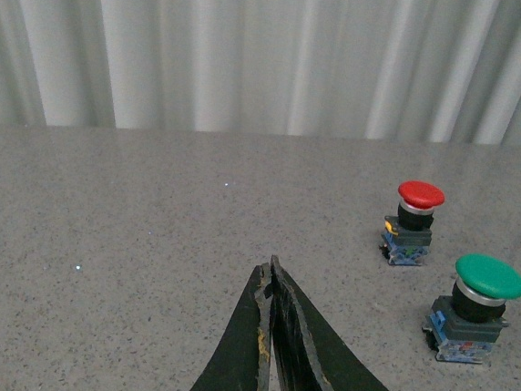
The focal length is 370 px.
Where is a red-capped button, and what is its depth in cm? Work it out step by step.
Position in the image: (423, 195)
Opposite edges: (400, 195), (444, 195)
Apparent size = 444 - 400 = 44 px
Actual size ≈ 3.6 cm
Depth = focal length · actual size / apparent size = 370 · 3.6 / 44 = 30.3 cm
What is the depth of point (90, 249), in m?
0.359
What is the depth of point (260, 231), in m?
0.391
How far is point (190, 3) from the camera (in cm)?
54.6
